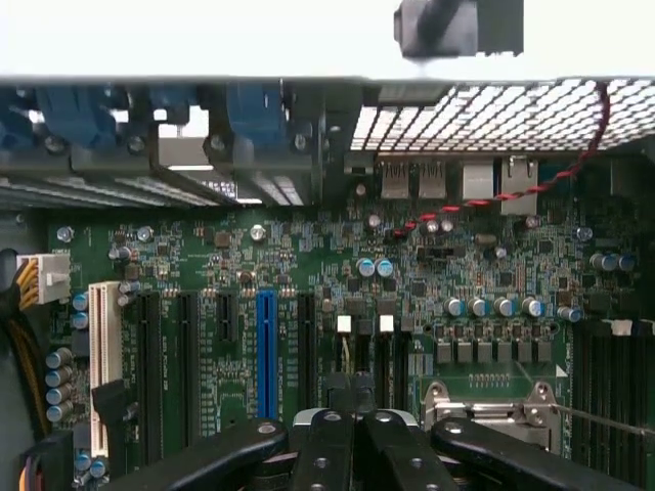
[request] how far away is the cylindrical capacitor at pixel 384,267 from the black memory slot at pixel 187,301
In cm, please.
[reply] 9.9
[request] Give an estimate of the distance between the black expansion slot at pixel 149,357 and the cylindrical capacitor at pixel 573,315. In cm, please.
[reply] 21.7
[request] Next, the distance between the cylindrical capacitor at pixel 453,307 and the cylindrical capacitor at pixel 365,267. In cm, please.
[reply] 4.8
